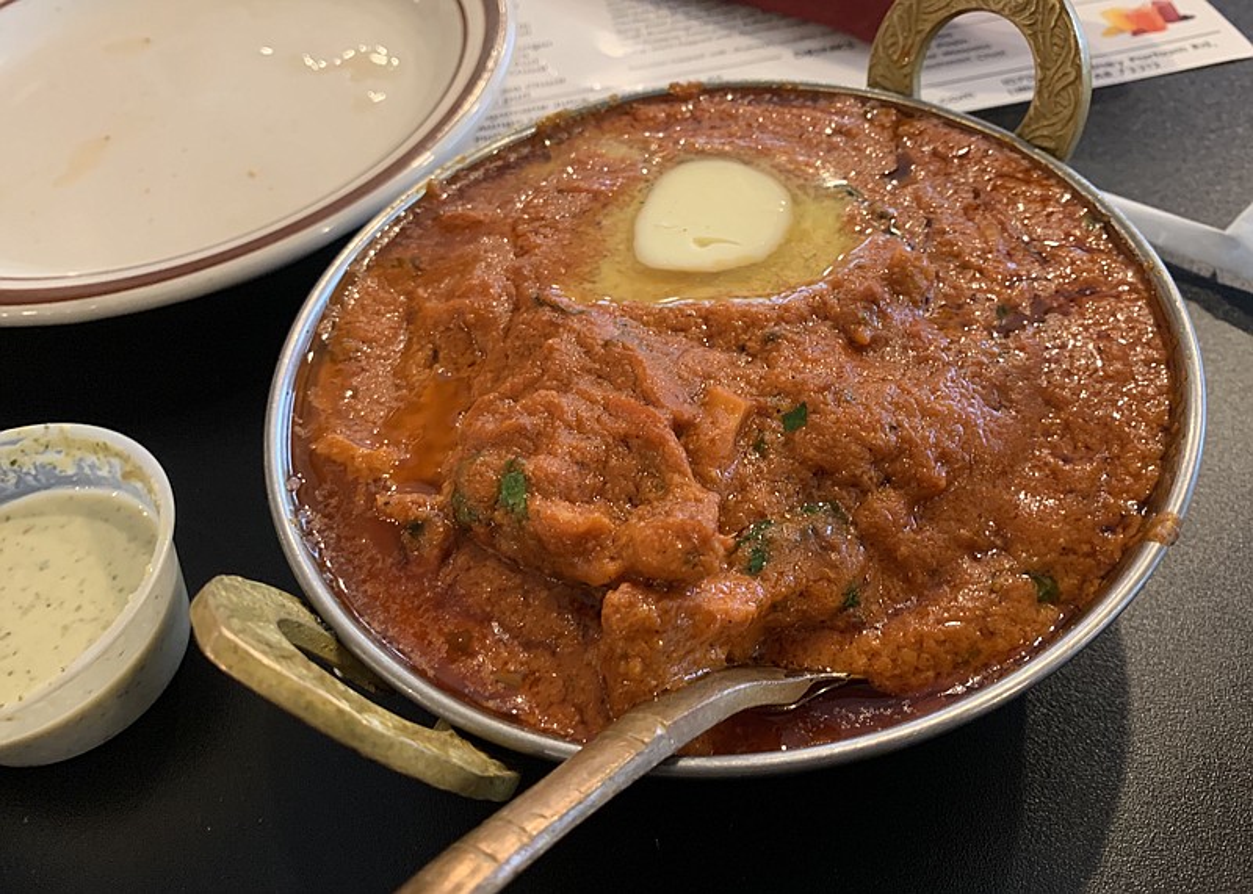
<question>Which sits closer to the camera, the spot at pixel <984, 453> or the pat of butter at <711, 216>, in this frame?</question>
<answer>the spot at pixel <984, 453></answer>
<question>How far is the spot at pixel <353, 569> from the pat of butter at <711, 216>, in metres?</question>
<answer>0.107 m</answer>
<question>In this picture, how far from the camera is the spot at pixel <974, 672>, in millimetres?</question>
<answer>237 mm</answer>
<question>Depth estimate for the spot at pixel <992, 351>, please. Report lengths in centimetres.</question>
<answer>26.8 cm</answer>
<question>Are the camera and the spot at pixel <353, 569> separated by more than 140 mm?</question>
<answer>yep</answer>
